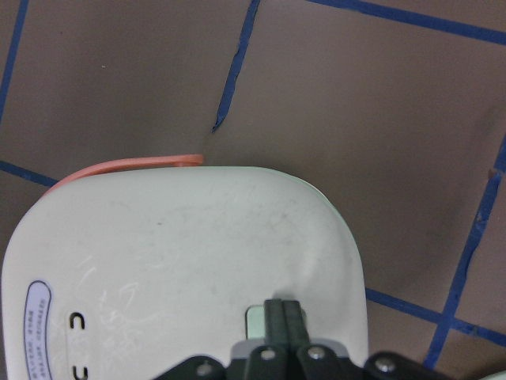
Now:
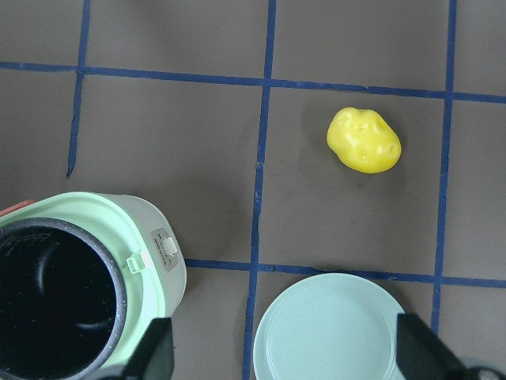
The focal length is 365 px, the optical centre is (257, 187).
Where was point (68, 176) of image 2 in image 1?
[214, 130]
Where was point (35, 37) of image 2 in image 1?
out of view
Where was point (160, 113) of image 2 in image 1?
[361, 66]
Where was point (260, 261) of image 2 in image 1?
[458, 315]
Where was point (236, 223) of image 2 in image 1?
[435, 251]
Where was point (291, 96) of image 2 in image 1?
out of view
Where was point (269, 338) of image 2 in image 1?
out of view
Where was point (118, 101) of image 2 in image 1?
[303, 38]
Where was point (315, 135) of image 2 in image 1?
out of view
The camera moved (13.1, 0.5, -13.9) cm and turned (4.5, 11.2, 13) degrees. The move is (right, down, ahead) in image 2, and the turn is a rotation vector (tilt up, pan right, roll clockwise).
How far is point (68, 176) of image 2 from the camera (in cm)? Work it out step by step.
Match in image 1: (214, 130)
Lens distortion: small
Corrected for the turn = (214, 130) rotated by (-4.5, -11.2, -13) degrees = (131, 177)
Shift in x = 131 − 68 = 63 px
Pixels from centre = 131 − 257 = -126 px
Depth = (focal length × move right − pixels from centre × move ahead) / shift = (365 × 13.1 − (-126) × (-13.9)) / 63 = (4781.5 − 1751.4) / 63 = 3030.1 / 63 = 48.1 cm
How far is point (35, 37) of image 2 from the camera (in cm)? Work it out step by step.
Match in image 1: out of view, so can't triangulate
Estimated depth ≈ 48.3 cm
